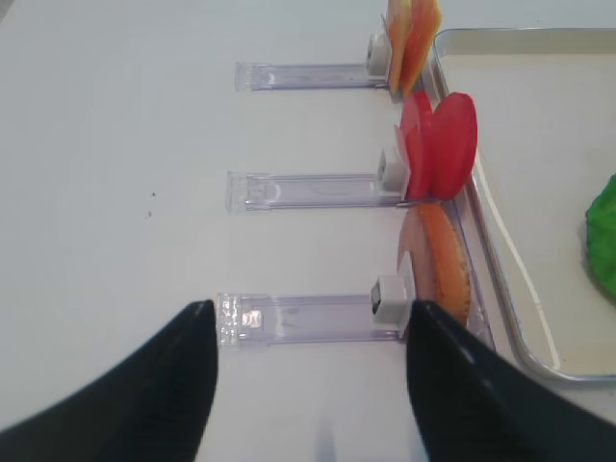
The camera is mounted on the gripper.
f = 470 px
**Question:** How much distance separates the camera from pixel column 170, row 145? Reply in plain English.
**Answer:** The z-distance from the camera to pixel column 170, row 145 is 386 mm.

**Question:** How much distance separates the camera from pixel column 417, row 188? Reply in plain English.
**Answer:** The z-distance from the camera to pixel column 417, row 188 is 318 mm.

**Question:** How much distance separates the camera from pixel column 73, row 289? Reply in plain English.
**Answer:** The z-distance from the camera to pixel column 73, row 289 is 323 mm.

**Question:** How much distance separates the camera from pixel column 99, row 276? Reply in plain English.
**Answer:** The z-distance from the camera to pixel column 99, row 276 is 326 mm.

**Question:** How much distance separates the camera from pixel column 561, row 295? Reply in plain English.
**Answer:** The z-distance from the camera to pixel column 561, row 295 is 298 mm.

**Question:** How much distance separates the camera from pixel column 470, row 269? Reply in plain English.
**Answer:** The z-distance from the camera to pixel column 470, row 269 is 302 mm.

